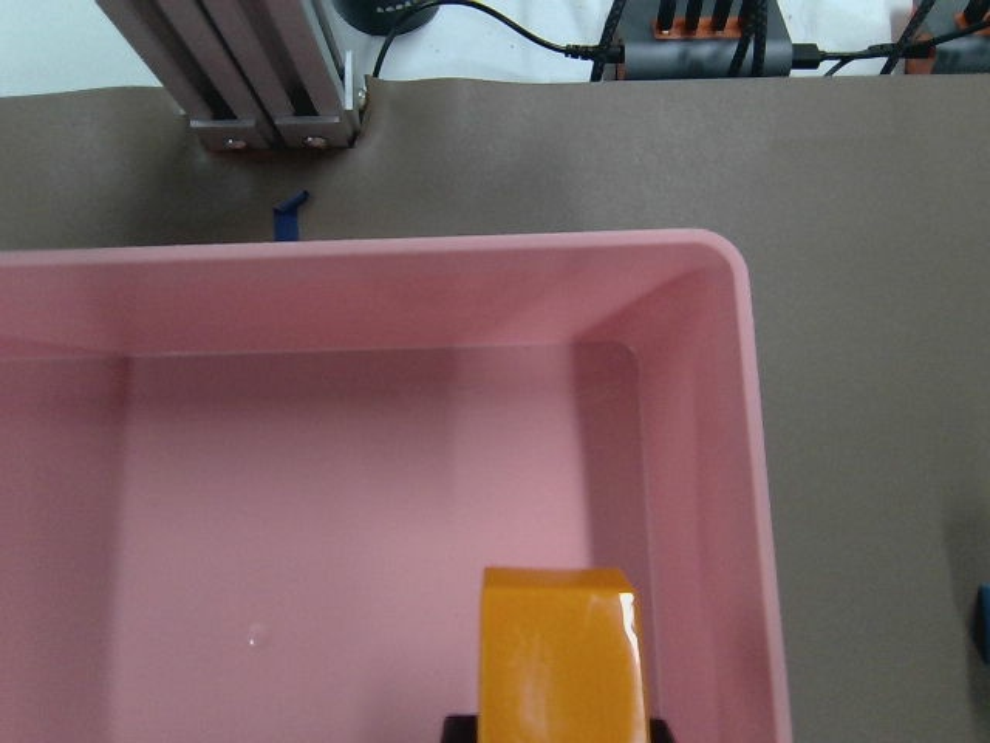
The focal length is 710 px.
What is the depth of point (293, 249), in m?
0.20
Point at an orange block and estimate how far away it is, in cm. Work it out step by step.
Position in the image: (562, 661)
Opposite edges: (481, 655), (639, 655)
Size in pixels = 639 - 481 = 158 px
Actual size: about 2.9 cm
Distance = focal length * actual size / size in pixels = 710 * 2.9 / 158 = 13.0 cm
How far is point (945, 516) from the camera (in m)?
0.28
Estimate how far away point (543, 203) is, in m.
0.31
